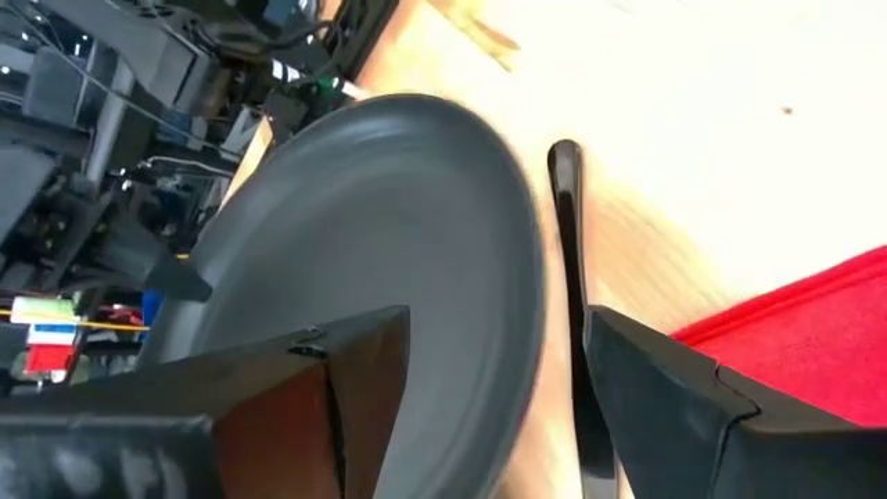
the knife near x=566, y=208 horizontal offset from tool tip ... 58mm right
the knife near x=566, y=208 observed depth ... 260mm
